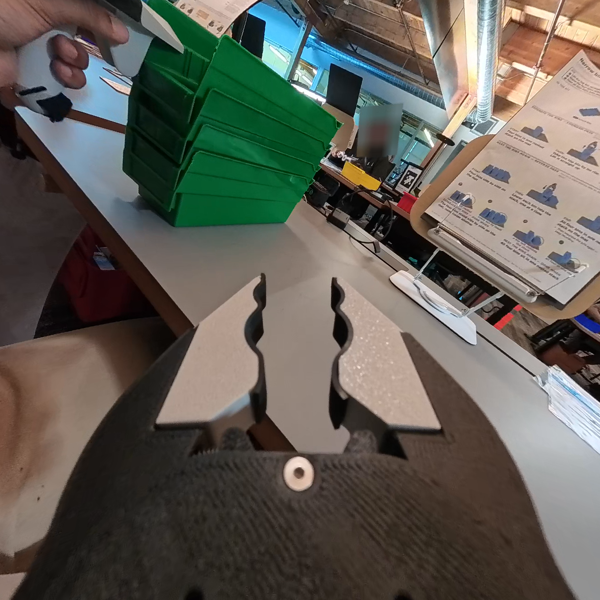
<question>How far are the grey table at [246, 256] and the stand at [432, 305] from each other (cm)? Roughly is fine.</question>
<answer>~45 centimeters</answer>
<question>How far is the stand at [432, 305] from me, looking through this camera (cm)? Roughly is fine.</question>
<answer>~58 centimeters</answer>
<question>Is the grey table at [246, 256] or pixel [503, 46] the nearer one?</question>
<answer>the grey table at [246, 256]</answer>
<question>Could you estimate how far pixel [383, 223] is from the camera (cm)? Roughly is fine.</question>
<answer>~228 centimeters</answer>
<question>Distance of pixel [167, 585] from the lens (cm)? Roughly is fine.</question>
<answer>~4 centimeters</answer>
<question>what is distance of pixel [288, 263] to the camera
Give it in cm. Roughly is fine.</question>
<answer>~40 centimeters</answer>
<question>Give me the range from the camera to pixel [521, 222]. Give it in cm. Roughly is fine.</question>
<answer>~46 centimeters</answer>
